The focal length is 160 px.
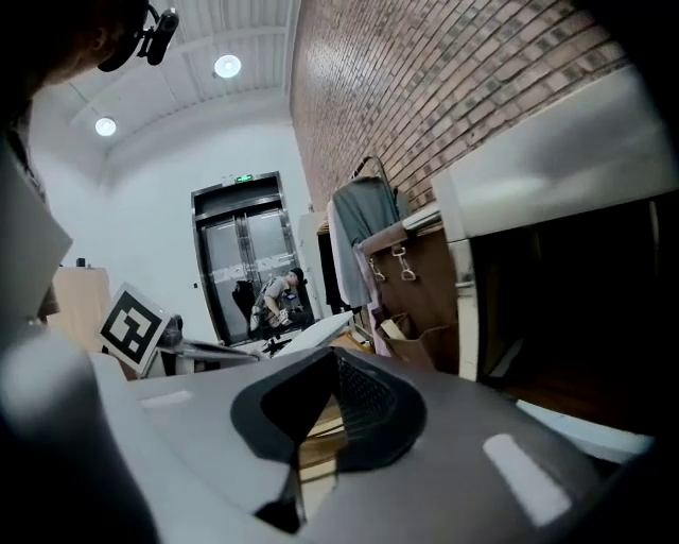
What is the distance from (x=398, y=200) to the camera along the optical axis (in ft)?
2.36

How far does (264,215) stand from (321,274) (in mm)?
1961

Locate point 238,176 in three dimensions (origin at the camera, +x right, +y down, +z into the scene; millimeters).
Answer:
(-1991, -1852, 2704)

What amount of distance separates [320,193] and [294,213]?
0.91 metres

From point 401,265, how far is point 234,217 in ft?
11.65

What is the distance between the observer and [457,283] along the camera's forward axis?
6.21 inches

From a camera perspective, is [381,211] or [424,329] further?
[381,211]

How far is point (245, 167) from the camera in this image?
2.75 m

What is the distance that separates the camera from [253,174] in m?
2.81

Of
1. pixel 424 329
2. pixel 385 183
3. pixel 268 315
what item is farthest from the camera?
pixel 268 315

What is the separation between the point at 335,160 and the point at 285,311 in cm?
183.7

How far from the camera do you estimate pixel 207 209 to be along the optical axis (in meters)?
2.63

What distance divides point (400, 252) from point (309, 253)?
1982mm

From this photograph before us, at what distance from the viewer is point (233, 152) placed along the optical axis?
2.67 m

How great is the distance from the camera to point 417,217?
0.20m

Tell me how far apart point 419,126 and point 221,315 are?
3748 mm

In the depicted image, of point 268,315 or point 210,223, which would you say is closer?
point 268,315

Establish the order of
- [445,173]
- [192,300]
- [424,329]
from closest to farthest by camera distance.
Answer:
1. [445,173]
2. [424,329]
3. [192,300]

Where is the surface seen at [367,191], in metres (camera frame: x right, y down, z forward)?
(0.148, -0.361, 0.709)

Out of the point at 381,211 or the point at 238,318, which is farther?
the point at 238,318

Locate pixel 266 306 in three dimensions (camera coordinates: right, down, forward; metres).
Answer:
(-0.844, 0.467, 1.833)

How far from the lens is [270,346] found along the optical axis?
201.4cm

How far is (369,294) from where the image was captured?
592 mm
